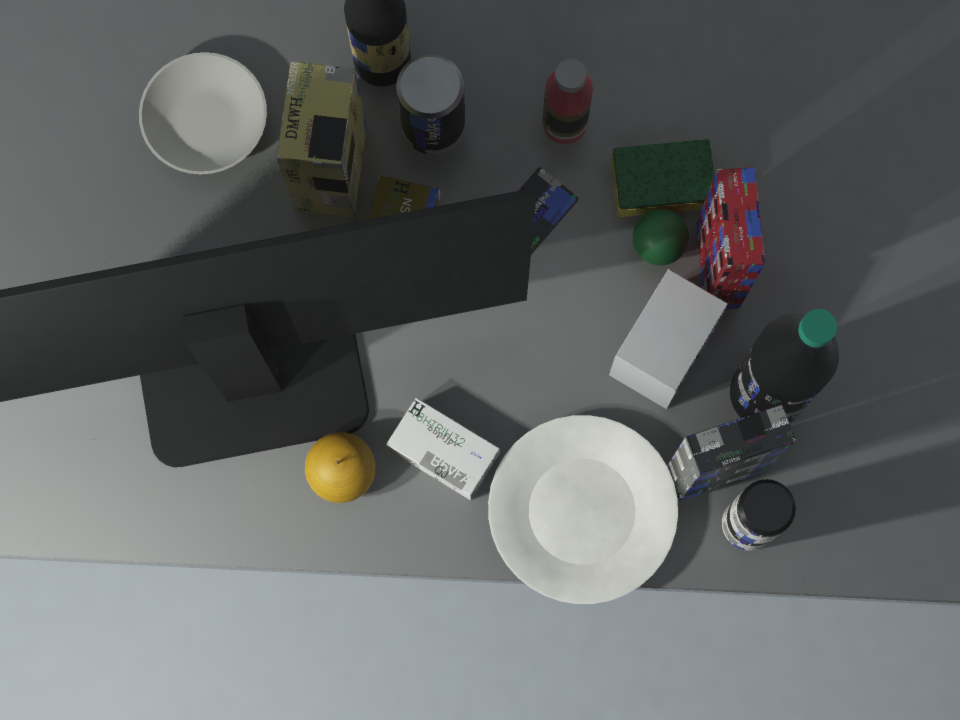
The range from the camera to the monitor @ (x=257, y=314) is 1.68 metres.
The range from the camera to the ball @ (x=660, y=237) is 1.87 metres.
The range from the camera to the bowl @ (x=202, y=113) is 1.96 metres.
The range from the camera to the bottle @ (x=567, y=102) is 1.84 metres.
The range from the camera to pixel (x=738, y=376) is 1.83 metres.
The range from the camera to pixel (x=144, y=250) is 1.93 metres.
